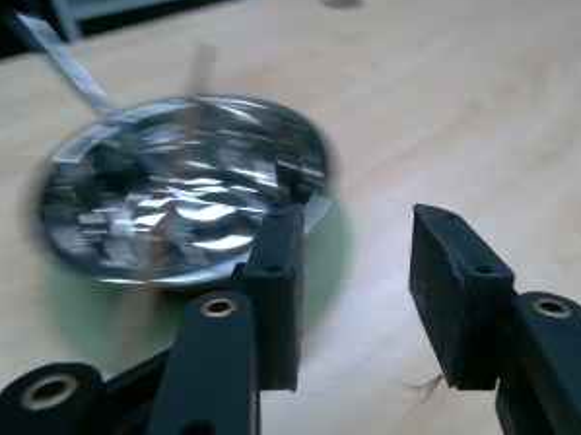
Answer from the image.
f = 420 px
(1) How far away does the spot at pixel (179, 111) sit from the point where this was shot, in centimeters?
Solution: Roughly 24.5 centimeters.
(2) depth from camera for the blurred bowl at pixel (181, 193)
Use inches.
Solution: 9.2 inches from the camera.
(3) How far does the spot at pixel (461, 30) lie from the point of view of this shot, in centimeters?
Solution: 42.9 centimeters from the camera.
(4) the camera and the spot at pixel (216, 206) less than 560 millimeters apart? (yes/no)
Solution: Yes.
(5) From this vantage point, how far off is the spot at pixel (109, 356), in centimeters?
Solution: Its depth is about 18.8 centimeters.
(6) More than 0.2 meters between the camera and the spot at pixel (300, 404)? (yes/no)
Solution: No.
